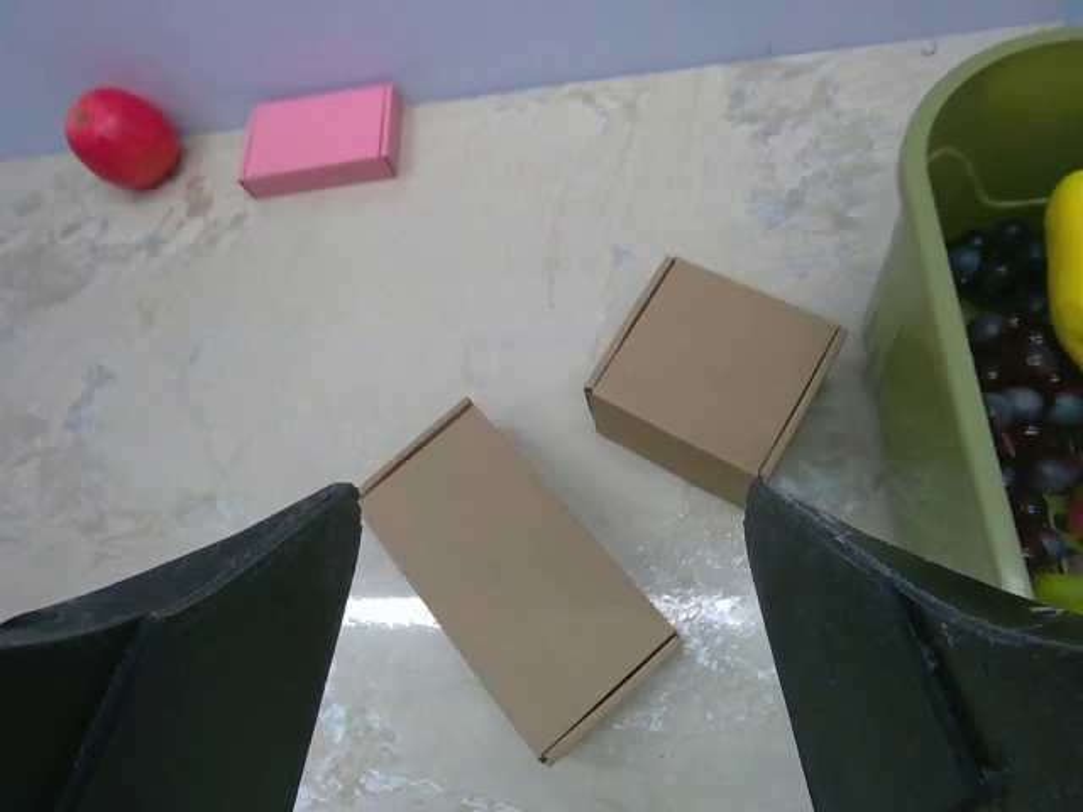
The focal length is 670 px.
The box at (550, 625) is approximately 90 millimetres in width.
Taking depth into account, the pink block at (329, 139) and the bin at (994, 134) are 463 millimetres apart.
Judging from the image, the box at (550, 625) is about 181 millimetres long.
At full length, the pink block at (329, 139) measures close to 130 millimetres.
The bin at (994, 134) appears at a camera distance of 326 millimetres.
